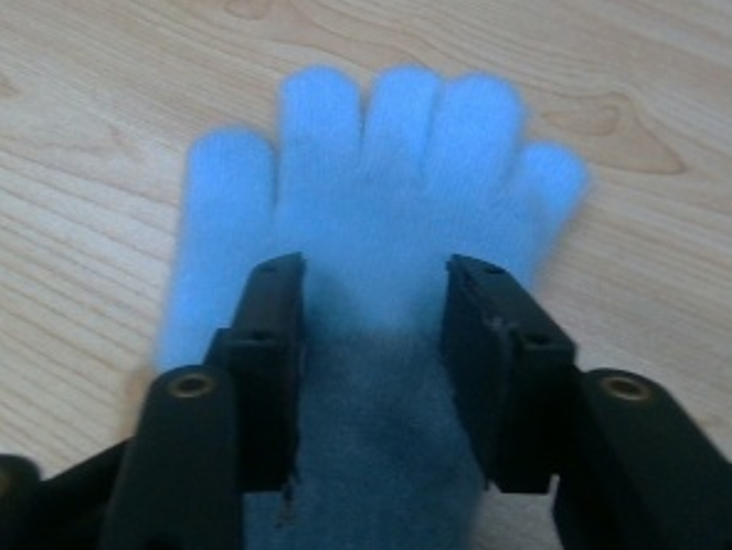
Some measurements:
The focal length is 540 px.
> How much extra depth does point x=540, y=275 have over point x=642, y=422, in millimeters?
53 millimetres
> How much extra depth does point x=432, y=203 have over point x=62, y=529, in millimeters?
50 millimetres
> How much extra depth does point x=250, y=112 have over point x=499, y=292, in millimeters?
51 millimetres
